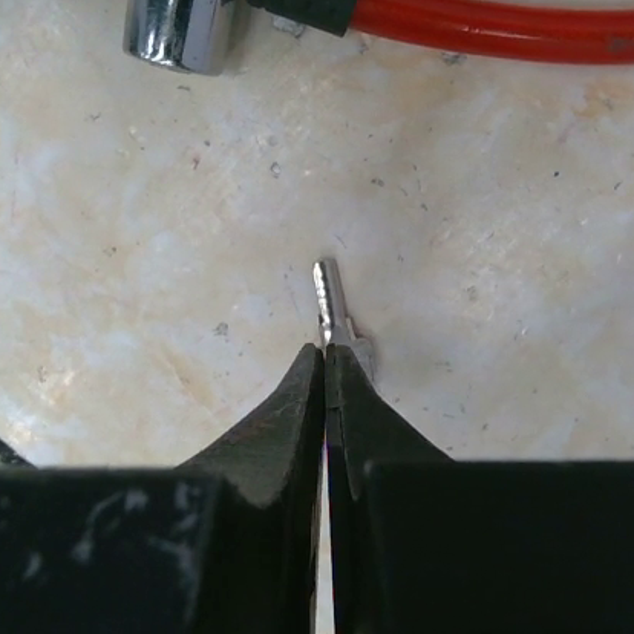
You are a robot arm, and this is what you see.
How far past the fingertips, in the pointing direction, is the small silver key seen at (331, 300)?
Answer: 27 millimetres
